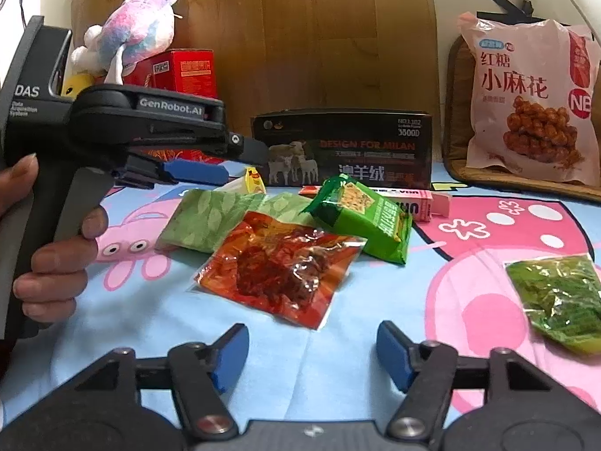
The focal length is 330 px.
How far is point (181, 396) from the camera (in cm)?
6.7
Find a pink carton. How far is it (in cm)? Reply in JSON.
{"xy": [425, 201], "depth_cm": 26.2}
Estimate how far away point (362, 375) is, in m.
0.143
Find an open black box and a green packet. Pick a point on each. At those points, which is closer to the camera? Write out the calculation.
Open black box: pixel (342, 150), depth ~ 33.9 cm
Green packet: pixel (364, 219), depth ~ 21.7 cm
Comparison: 21.7 < 33.9
Closer: green packet
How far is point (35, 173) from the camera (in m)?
0.122
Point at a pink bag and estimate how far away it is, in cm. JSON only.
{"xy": [531, 102], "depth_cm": 32.3}
